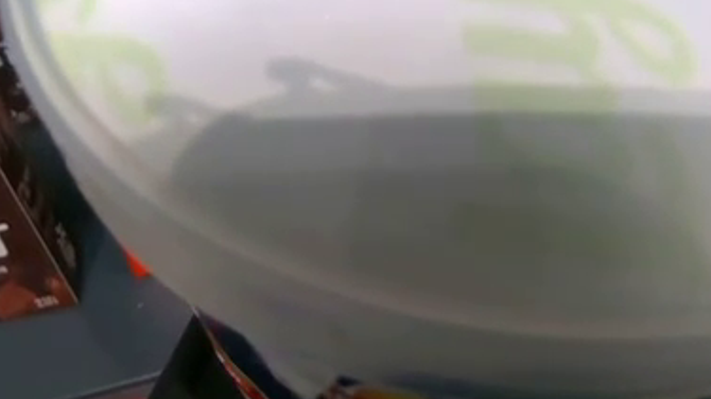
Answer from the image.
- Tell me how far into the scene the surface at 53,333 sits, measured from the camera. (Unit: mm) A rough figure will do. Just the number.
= 321
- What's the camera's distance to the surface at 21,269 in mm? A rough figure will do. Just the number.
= 305
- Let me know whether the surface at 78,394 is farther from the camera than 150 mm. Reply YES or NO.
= YES.
